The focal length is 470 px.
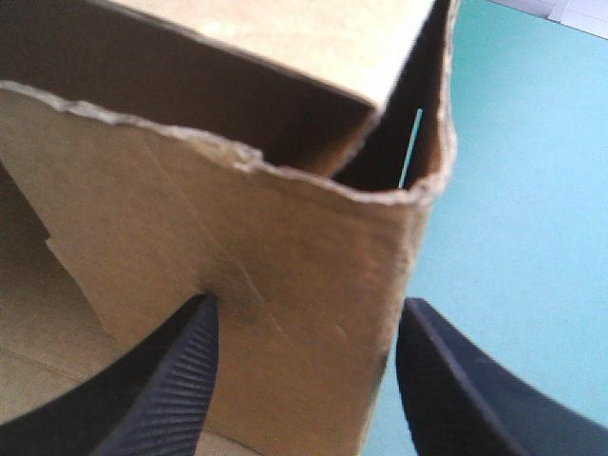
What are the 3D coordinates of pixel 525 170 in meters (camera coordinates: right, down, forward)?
(0.150, -0.024, 0.319)

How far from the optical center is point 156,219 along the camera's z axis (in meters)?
0.107

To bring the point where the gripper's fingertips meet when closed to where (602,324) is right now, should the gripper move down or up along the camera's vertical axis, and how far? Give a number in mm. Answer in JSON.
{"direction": "down", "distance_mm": 31}

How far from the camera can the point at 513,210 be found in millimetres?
299

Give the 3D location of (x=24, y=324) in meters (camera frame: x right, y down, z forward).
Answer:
(-0.145, 0.062, 0.247)

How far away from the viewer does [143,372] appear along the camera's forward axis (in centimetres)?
8.2

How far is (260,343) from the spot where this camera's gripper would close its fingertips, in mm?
15

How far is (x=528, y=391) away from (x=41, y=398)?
0.745 feet

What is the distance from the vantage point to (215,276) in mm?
113

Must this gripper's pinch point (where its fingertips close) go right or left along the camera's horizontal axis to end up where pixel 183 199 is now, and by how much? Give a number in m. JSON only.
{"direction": "left", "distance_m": 0.026}

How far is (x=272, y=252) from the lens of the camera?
0.095 meters

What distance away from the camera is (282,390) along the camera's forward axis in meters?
0.146

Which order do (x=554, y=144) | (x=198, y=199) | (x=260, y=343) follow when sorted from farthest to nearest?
(x=554, y=144)
(x=260, y=343)
(x=198, y=199)

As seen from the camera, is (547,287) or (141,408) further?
(547,287)

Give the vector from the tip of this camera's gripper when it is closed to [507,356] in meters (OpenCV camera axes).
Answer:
(0.104, 0.045, 0.121)

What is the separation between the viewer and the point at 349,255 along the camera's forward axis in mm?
86

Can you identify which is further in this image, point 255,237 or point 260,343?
point 260,343

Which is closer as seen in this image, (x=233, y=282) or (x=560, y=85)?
(x=233, y=282)

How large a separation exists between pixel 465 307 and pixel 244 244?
0.647ft

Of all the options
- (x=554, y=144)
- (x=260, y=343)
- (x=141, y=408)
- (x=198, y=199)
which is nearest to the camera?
(x=141, y=408)

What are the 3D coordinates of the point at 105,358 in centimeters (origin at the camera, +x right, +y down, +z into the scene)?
(-9.8, 7.6, 23.7)

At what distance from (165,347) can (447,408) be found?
5.4 centimetres

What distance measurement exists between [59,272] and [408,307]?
0.222m

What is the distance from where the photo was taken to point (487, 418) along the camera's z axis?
0.070 meters

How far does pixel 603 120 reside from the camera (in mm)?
348

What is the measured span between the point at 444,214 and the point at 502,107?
11.6 centimetres

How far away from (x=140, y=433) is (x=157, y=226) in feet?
0.165
